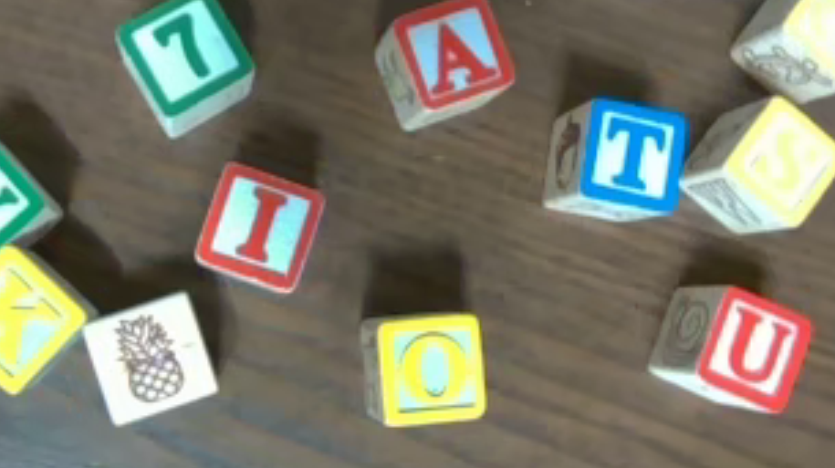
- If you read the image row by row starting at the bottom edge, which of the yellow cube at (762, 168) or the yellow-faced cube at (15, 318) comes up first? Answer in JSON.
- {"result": "the yellow-faced cube"}
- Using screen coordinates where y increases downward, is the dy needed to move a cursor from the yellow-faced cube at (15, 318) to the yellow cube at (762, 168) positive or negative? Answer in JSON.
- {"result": "negative"}
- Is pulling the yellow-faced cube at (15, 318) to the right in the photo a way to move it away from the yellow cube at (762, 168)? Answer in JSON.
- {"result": "no"}
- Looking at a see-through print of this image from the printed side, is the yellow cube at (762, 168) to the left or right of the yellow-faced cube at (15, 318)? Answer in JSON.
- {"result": "right"}
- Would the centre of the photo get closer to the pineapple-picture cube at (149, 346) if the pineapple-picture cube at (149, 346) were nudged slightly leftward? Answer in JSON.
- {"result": "no"}
